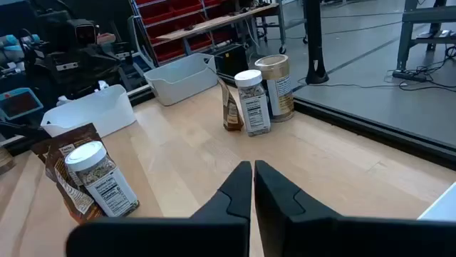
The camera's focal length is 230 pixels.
To slip past the white-lidded jar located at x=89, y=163 without contact, should the gripper travel along the left or right part of the frame?
right
Two claims: the white-lidded jar is to the left of the brown packet located at x=233, y=123, or the white-lidded jar is to the right of the brown packet located at x=233, y=123, from the camera's view. Which direction appears in the true claim: right or left?
left
Would the lens need a longer focus distance for the white-lidded jar than for the brown packet located at x=233, y=123?
no
